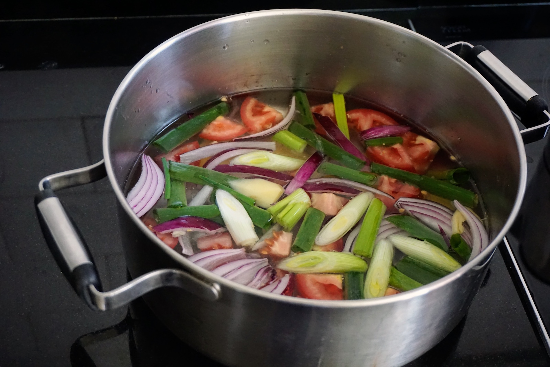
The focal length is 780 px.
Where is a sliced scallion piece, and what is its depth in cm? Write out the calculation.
Location: (323, 263)
Endpoints: (279, 263), (366, 263)
Apparent size = 366 − 279 = 87 px
Physical size ≈ 5.5 cm
Distance = focal length × physical size ÷ apparent size = 780 × 5.5 ÷ 87 = 49.3 cm
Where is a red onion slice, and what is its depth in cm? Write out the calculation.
Location: (222, 148)
Endpoints: (179, 157), (274, 141)
Apparent size = √((274 − 179)² + (157 − 141)²) = 96 px
Physical size ≈ 6.9 cm
Distance = focal length × physical size ÷ apparent size = 780 × 6.9 ÷ 96 = 56.1 cm
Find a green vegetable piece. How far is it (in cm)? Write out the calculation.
Location: (429, 184)
Endpoints: (371, 164), (477, 201)
Apparent size = √((477 − 371)² + (201 − 164)²) = 112 px
Physical size ≈ 7.9 cm
Distance = focal length × physical size ÷ apparent size = 780 × 7.9 ÷ 112 = 55.0 cm
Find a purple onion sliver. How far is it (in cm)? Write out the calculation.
Location: (252, 171)
Endpoints: (214, 167), (293, 177)
Apparent size = √((293 − 214)² + (177 − 167)²) = 80 px
Physical size ≈ 5.6 cm
Distance = focal length × physical size ÷ apparent size = 780 × 5.6 ÷ 80 = 54.6 cm
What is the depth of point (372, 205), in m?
0.531
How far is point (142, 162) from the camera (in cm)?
55.0
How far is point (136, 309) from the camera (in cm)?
49.1
